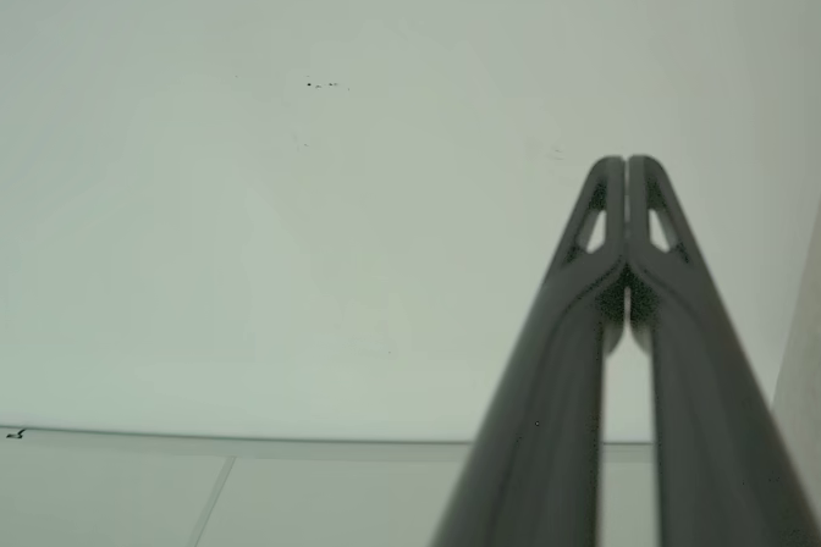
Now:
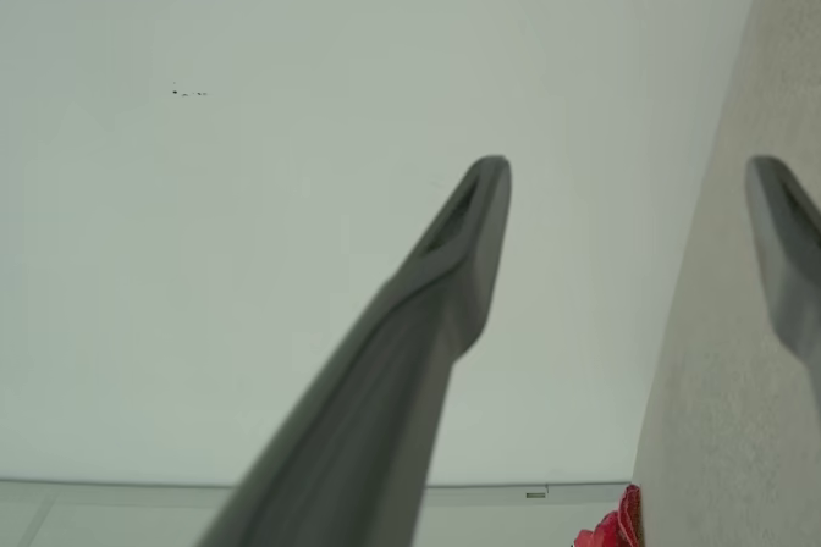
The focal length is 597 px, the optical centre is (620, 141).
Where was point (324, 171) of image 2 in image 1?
[450, 153]
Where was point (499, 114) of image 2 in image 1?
[613, 85]
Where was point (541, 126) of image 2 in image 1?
[656, 94]
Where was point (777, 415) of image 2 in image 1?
out of view
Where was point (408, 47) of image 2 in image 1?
[520, 25]
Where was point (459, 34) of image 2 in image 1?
[569, 7]
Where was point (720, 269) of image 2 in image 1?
out of view
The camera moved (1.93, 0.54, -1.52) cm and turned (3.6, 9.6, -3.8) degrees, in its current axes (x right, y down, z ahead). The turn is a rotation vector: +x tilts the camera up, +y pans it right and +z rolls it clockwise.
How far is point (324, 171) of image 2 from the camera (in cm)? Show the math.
Match in image 1: (450, 153)
Lens distortion: small
Without the rotation = (450, 153) rotated by (-3.6, -9.6, 3.8) degrees = (333, 177)
Disparity in x = 333 − 324 = 9 px, too small to triangulate
Depth by eye ≈ 66.3 cm
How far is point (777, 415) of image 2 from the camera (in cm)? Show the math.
Match in image 1: out of view, so can't triangulate
Depth by eye ≈ 29.2 cm
